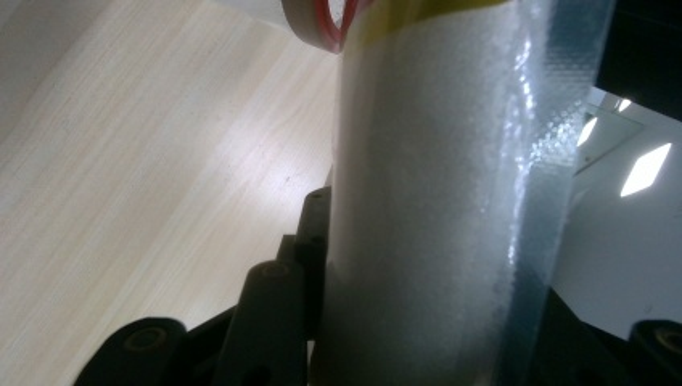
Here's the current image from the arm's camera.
How far off is the spot at column 311, row 95 from the spot at column 108, row 253 (centimetres)?
It comes to 21.9 cm.

Is the spot at column 311, row 95 nearer to the camera than the spot at column 386, row 151, or the other way round?
It's the spot at column 386, row 151.

Tell me the distance from the viewpoint to the spot at column 205, row 248. Use centimetres.
It's 32.2 cm away.

How far does the spot at column 275, row 145 sit from the spot at column 205, row 248 (centimetres)?
Roughly 11.6 cm in a straight line.

